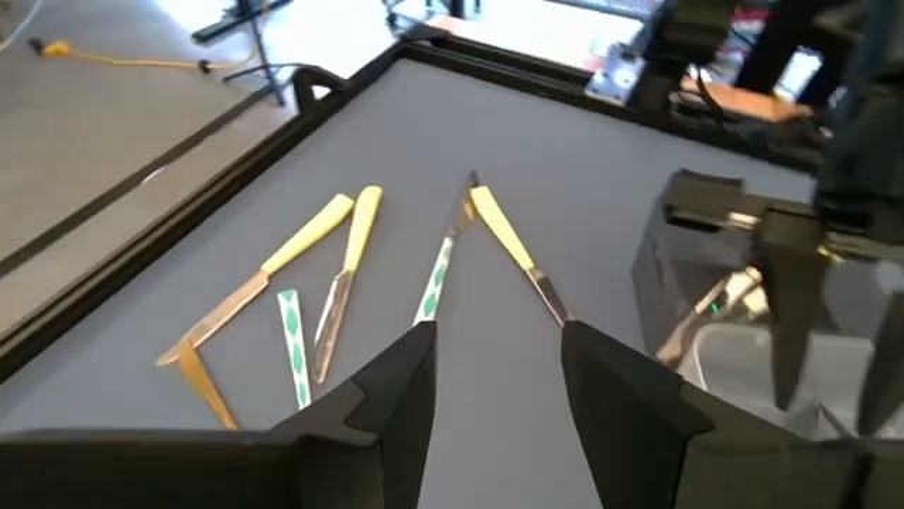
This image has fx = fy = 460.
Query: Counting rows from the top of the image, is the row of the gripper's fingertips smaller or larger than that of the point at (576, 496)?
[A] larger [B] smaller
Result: [B]
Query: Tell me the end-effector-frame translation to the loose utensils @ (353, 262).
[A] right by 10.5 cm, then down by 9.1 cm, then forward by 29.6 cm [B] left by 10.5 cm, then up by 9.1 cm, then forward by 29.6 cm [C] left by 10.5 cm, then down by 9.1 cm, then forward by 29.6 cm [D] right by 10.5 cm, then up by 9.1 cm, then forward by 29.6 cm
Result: [C]
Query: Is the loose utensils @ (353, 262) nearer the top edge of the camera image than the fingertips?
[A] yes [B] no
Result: [A]
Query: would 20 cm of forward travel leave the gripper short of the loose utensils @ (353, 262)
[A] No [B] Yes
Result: [B]
